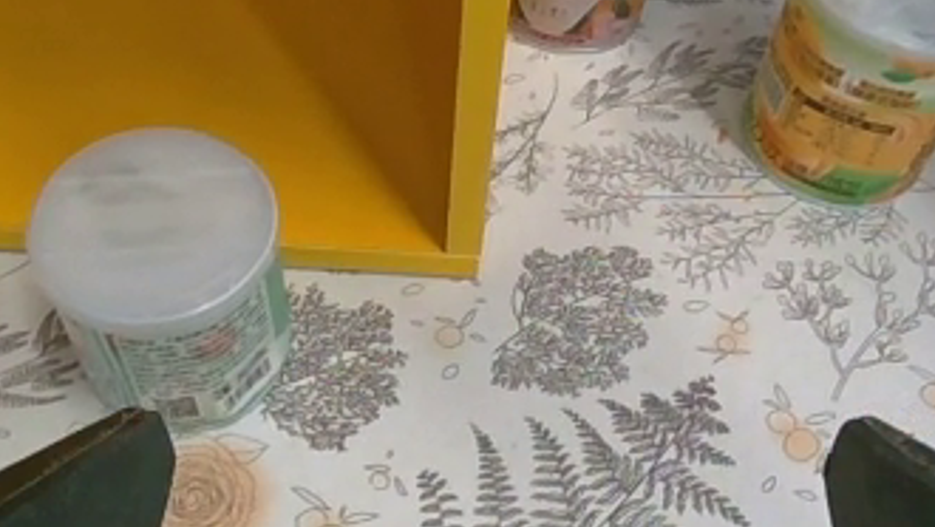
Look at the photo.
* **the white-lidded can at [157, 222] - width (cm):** 6
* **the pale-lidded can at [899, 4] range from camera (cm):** 36
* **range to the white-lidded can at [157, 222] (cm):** 30
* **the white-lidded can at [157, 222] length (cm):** 9
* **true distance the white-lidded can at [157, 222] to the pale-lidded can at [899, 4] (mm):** 242
